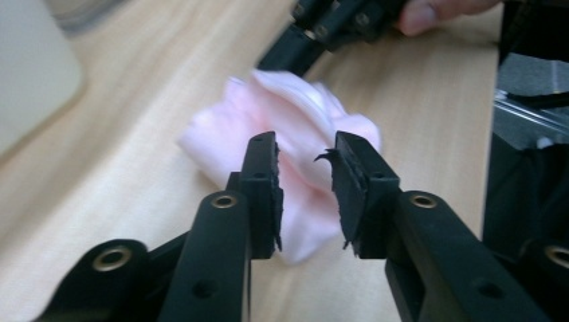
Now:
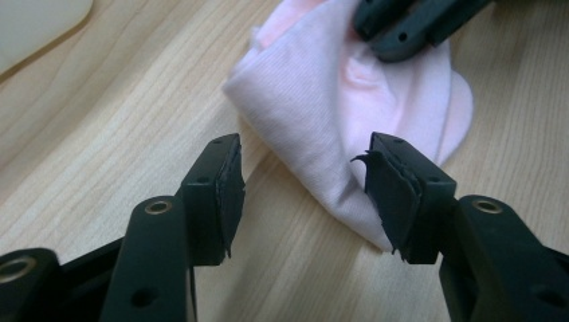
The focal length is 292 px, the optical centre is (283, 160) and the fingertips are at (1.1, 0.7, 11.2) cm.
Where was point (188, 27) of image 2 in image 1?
[160, 95]
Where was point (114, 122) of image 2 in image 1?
[107, 178]
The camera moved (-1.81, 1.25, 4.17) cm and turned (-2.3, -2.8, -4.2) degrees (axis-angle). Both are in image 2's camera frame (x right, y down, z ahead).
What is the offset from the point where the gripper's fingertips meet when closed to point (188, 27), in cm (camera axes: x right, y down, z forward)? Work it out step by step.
In image 1: (160, 95)
Lens distortion: small
With the camera's turn undone = (160, 95) rotated by (2.3, 2.8, 4.2) degrees = (181, 76)
Shift in y = 76 - 27 = 49 px
Pixels from centre = 76 - 160 = -84 px
Depth = (focal length * move down - pixels from centre * move ahead) / shift = (292 * 1.25 - (-84) * 4.17) / 49 = (365 - (-350.28)) / 49 = 715.28 / 49 = 14.6 cm
Right of the camera = (x - centre x) * depth / focal length = (188 - 283) * 14.6 / 292 = -4.8 cm
Down from the camera = (y - centre y) * depth / focal length = (27 - 160) * 14.6 / 292 = -6.6 cm
From the fingertips = (right, down, depth) - fingertips = (-4.8, -6.6, 14.6) - (1.1, 0.7, 11.2) = (-5.9, -7.3, 3.4) cm
Would closing now pinch that exact spot? no
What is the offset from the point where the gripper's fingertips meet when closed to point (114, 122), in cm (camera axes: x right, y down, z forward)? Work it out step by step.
In image 1: (107, 178)
Lens distortion: small
With the camera's turn undone = (107, 178) rotated by (2.3, 2.8, 4.2) degrees = (126, 154)
Shift in y = 154 - 122 = 32 px
Pixels from centre = 154 - 160 = -6 px
Depth = (focal length * move down - pixels from centre * move ahead) / shift = (292 * 1.25 - (-6) * 4.17) / 32 = (365 - (-25.02)) / 32 = 390.02 / 32 = 12.2 cm
Right of the camera = (x - centre x) * depth / focal length = (114 - 283) * 12.2 / 292 = -7.1 cm
Down from the camera = (y - centre y) * depth / focal length = (122 - 160) * 12.2 / 292 = -1.6 cm
From the fingertips = (right, down, depth) - fingertips = (-7.1, -1.6, 12.2) - (1.1, 0.7, 11.2) = (-8.2, -2.3, 1.0) cm
Would closing now pinch that exact spot? no
